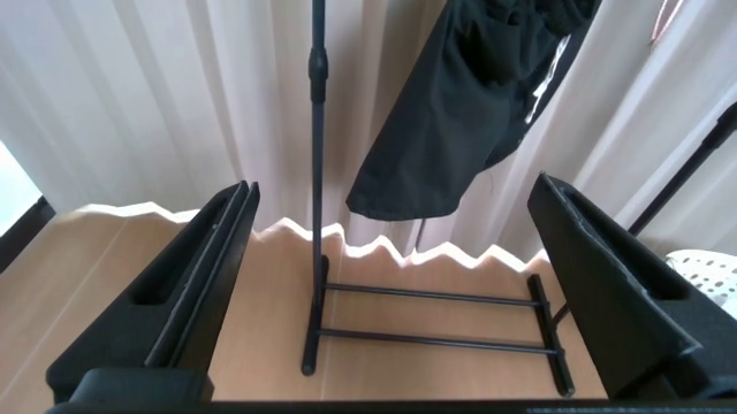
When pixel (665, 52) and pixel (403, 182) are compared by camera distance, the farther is pixel (665, 52).
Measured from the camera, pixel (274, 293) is 4.0 ft away.
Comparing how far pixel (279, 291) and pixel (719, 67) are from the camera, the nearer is pixel (719, 67).
